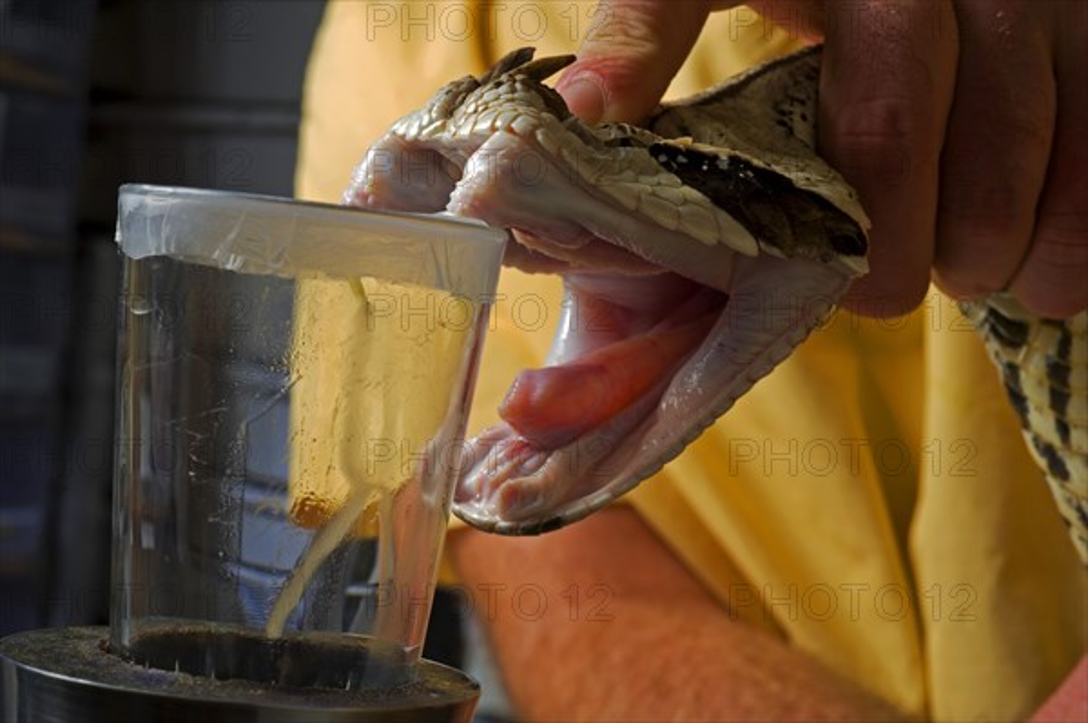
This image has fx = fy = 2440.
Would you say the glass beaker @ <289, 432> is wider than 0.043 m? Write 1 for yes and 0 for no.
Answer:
1
